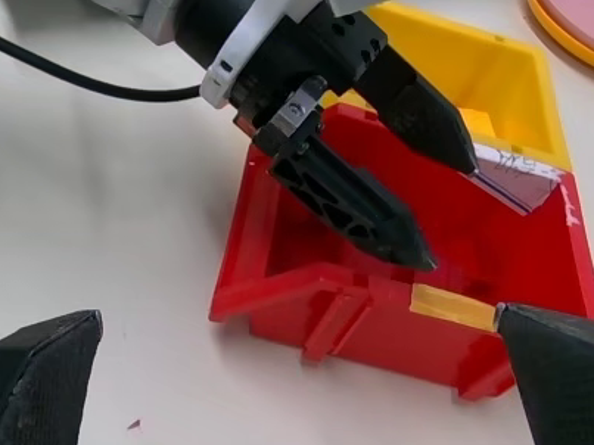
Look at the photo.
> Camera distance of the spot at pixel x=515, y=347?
Around 100 mm.
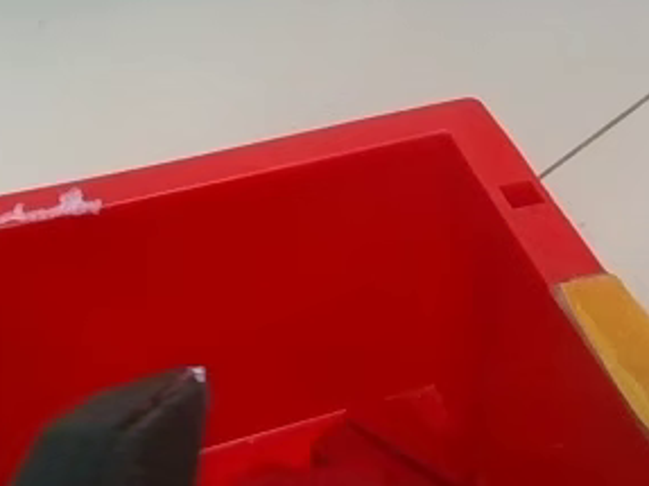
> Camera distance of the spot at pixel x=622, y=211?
Around 263 mm.
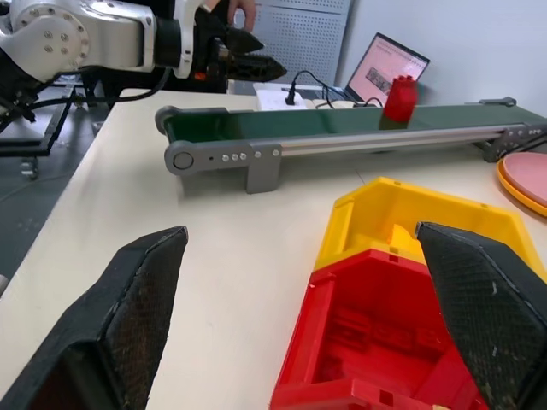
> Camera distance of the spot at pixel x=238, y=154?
Around 383 mm.
